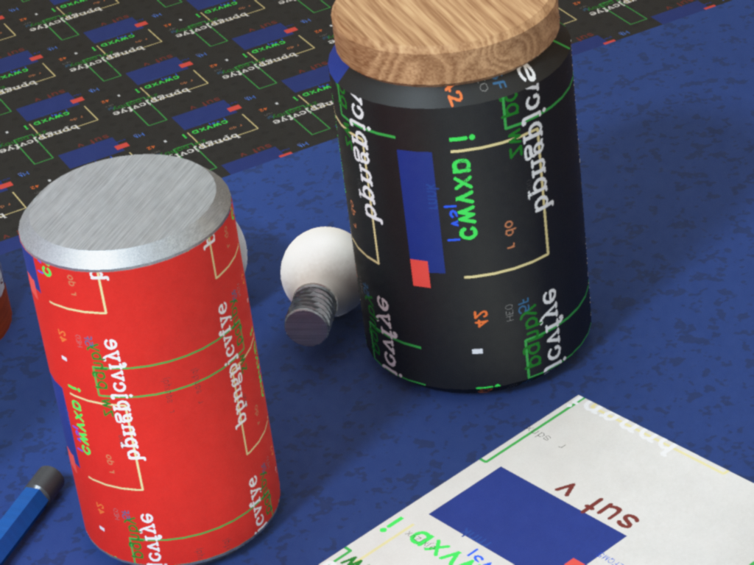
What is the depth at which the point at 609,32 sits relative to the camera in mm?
2989

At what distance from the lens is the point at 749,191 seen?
913 mm

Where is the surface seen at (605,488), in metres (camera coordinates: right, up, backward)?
(0.075, -0.068, -0.764)

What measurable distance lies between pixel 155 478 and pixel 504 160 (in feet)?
0.508

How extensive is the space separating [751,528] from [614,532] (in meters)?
0.043

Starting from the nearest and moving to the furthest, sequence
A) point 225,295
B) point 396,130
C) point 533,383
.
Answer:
point 225,295 → point 396,130 → point 533,383

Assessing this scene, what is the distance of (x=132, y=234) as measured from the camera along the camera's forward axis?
69.5cm

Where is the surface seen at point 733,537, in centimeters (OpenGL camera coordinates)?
(11.3, -8.1, -73.5)

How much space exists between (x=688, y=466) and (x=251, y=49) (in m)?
2.340

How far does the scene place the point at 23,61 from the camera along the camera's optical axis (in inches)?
122.44

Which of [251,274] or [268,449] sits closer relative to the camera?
[268,449]

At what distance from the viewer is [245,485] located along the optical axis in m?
0.745

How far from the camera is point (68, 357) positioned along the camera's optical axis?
713 millimetres

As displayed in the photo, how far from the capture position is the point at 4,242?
2.707m

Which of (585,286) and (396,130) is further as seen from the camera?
(585,286)

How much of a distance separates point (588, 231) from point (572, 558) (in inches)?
7.81

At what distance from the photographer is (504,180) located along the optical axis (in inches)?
30.23
